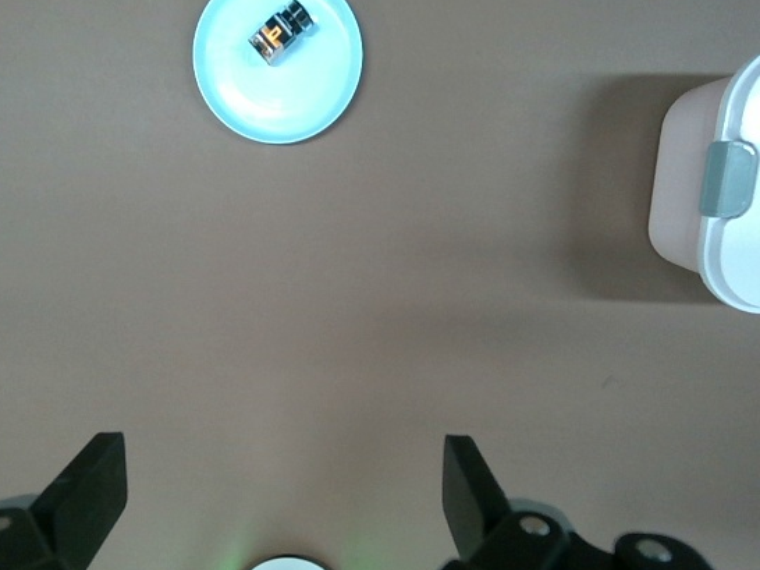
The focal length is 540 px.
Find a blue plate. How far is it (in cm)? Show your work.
Position in the image: (316, 94)
Opposite edges: (192, 55), (363, 55)
Size in the image = 363 − 192 = 171 px
True size ≈ 18.9 cm
Distance = focal length × true size / size in the image = 540 × 18.9 / 171 = 59.7 cm
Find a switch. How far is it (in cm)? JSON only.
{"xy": [281, 35], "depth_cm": 56.4}
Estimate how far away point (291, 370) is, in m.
0.670
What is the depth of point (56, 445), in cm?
70.1
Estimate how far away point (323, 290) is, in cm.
65.1
